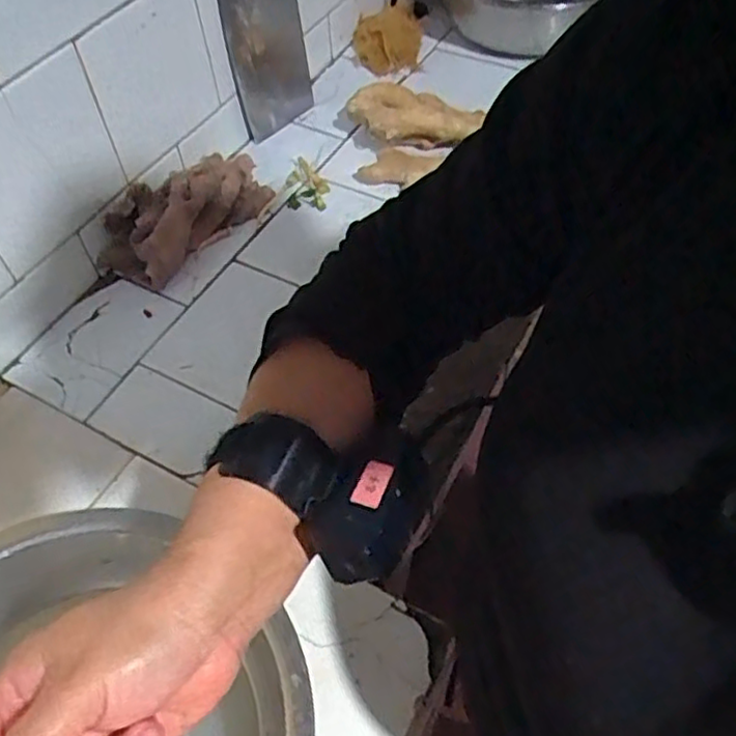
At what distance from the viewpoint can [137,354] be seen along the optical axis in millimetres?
658

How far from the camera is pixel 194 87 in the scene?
711 mm

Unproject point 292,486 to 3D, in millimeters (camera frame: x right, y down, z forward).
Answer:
(-33, 53, 310)

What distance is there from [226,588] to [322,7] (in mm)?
747

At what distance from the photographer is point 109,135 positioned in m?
0.65

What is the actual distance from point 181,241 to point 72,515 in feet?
0.95

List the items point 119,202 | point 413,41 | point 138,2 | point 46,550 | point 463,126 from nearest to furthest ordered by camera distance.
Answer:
point 46,550 < point 138,2 < point 119,202 < point 463,126 < point 413,41

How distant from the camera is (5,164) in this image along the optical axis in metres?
0.58

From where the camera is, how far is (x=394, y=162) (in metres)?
0.77

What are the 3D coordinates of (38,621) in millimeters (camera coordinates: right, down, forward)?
(-239, 184, 507)

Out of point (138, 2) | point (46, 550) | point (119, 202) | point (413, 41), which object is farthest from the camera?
point (413, 41)

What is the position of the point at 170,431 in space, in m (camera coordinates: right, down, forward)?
(-0.171, 0.055, 0.606)

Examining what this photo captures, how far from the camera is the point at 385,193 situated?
764mm

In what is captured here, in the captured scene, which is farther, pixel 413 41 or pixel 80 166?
pixel 413 41

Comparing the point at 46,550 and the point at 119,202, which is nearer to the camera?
the point at 46,550

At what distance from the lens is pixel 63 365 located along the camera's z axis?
0.66 metres

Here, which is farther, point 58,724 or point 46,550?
point 46,550

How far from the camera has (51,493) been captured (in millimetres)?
585

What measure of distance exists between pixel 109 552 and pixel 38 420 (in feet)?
0.63

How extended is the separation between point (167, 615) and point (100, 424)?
39.1cm

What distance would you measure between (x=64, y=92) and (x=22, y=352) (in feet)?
0.79

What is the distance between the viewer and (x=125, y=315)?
68.8cm

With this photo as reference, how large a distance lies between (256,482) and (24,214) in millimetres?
441
